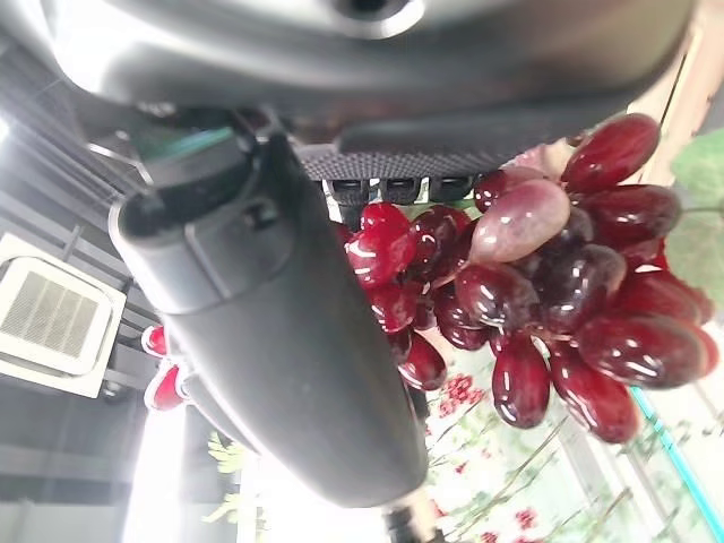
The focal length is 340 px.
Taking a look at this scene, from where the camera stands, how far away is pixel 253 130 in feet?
0.17

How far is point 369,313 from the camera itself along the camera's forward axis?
0.235 ft

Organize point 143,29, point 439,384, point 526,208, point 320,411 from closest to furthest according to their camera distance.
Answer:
point 143,29
point 320,411
point 526,208
point 439,384

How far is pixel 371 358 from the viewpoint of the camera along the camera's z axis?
7.0 centimetres

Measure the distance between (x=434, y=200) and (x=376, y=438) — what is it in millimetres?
81

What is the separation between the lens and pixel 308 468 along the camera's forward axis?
0.07 meters

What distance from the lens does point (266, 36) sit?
0.04 m

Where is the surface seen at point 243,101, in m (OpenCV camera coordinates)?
(-0.016, -0.024, 0.046)

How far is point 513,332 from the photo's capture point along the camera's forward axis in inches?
4.18

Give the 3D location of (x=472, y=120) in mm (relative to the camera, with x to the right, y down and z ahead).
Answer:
(16, -23, 48)

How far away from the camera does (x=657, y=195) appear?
0.10m

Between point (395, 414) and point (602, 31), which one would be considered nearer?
point (602, 31)

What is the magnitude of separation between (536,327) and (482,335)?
2.1 centimetres

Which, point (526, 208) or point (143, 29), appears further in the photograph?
point (526, 208)

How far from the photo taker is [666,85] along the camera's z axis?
0.47m

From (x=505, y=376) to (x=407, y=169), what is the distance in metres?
0.08

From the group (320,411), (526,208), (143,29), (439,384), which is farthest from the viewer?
(439,384)

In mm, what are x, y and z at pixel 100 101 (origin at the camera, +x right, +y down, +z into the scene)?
(-37, -26, 48)

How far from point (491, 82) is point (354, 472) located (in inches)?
3.08

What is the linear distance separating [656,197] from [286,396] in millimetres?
121

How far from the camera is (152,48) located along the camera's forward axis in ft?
0.13

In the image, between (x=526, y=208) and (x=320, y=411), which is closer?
(x=320, y=411)
